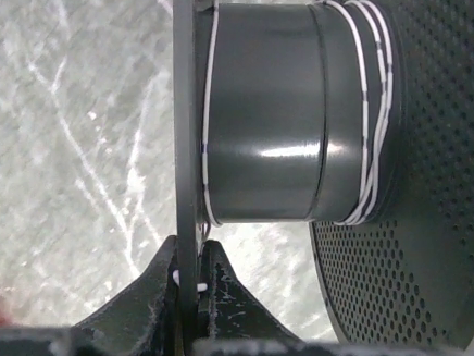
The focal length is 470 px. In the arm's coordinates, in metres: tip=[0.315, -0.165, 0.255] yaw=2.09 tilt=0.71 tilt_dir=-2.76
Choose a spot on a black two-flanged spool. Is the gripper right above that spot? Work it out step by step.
Black two-flanged spool: pixel (419, 253)
Spot straight below the gripper: (177, 158)
Gap right in the image ~ 0.063 m
Gap up in the image ~ 0.002 m
Image right, in the arm's axes = (cos(yaw), sin(yaw)) = (cos(2.09), sin(2.09)) = (-0.496, 0.868)
Image up, in the arm's axes = (-sin(yaw), cos(yaw)) = (-0.868, -0.496)
Move = gap right * image right + gap up * image up = 0.063 * (-0.496, 0.868) + 0.002 * (-0.868, -0.496) = (-0.033, 0.054) m
Target = tip + move = (0.315, -0.165) + (-0.033, 0.054) = (0.282, -0.111) m
Length of the move = sqrt((-0.033)**2 + 0.054**2) = 0.063 m
Lined up (within 0.02 m)? 0.063 >= 0.02, so no
